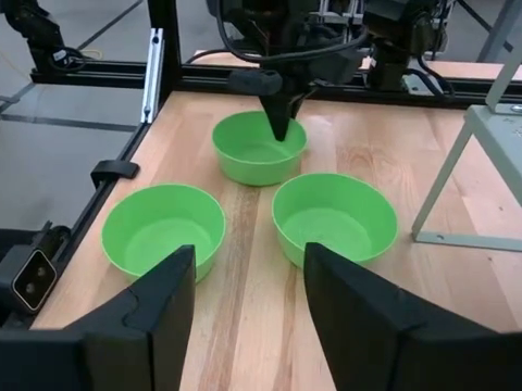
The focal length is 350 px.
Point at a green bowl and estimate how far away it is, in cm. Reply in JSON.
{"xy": [333, 212], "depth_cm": 39.6}
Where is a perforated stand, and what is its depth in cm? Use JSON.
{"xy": [513, 129], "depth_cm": 24.4}
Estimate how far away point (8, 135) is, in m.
2.25
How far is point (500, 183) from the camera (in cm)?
42.5
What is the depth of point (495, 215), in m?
0.39
